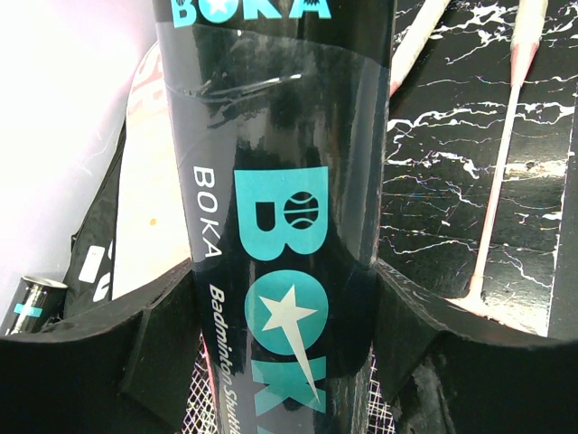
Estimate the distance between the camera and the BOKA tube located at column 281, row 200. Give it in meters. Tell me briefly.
Looks like 0.090 m.
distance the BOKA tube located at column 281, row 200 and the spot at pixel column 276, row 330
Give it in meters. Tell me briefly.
~0.039 m
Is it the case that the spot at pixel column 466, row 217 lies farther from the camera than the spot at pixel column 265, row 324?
Yes
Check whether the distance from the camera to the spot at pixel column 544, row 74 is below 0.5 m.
Yes
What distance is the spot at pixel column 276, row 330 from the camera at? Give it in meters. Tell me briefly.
Somewhere near 0.103 m.
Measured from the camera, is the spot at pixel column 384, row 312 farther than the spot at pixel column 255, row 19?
Yes
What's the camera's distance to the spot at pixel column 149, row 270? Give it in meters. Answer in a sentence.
The camera is 0.486 m from the spot at pixel column 149, row 270.
